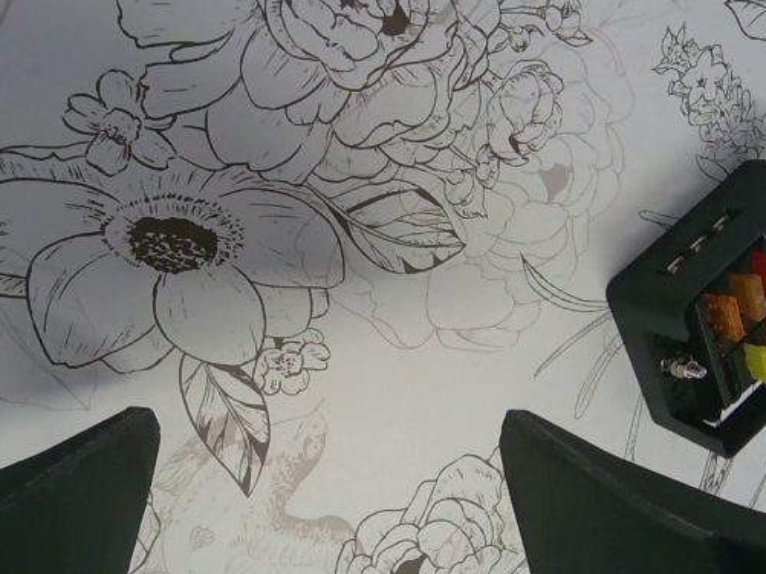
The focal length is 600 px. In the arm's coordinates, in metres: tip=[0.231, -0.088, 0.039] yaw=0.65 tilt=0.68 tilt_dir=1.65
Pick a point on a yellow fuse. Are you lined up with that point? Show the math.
Yellow fuse: at (762, 357)
Spot straight below the gripper: (263, 372)
Gap right in the picture ≈ 0.192 m
Gap up in the picture ≈ -0.012 m (as if seen from straight overhead; perspective puts the point's pixel above the landing spot)
Picture right, in the arm's axes = (cos(yaw), sin(yaw)) = (cos(0.65), sin(0.65)) = (0.796, 0.605)
Picture up, in the arm's axes = (-sin(yaw), cos(yaw)) = (-0.605, 0.796)
Move = gap right × picture right + gap up × picture up = 0.192 × (0.796, 0.605) + (-0.012) × (-0.605, 0.796) = (0.160, 0.107) m
New position = tip + move = (0.231, -0.088) + (0.160, 0.107) = (0.391, 0.019) m
Distance to move = √(0.160² + 0.107²) = 0.192 m
Lined up (within 0.02 m)? 0.192 ≥ 0.02, so no
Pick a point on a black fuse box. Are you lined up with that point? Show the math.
Black fuse box: at (714, 306)
Spot straight below the gripper: (263, 372)
Gap right in the picture ≈ 0.161 m
Gap up in the picture ≈ 0.011 m
Picture right, in the arm's axes = (cos(yaw), sin(yaw)) = (cos(0.65), sin(0.65)) = (0.796, 0.605)
Picture up, in the arm's axes = (-sin(yaw), cos(yaw)) = (-0.605, 0.796)
Move = gap right × picture right + gap up × picture up = 0.161 × (0.796, 0.605) + 0.011 × (-0.605, 0.796) = (0.122, 0.106) m
New position = tip + move = (0.231, -0.088) + (0.122, 0.106) = (0.353, 0.018) m
Distance to move = √(0.122² + 0.106²) = 0.162 m
Lined up (within 0.02 m)? 0.162 ≥ 0.02, so no
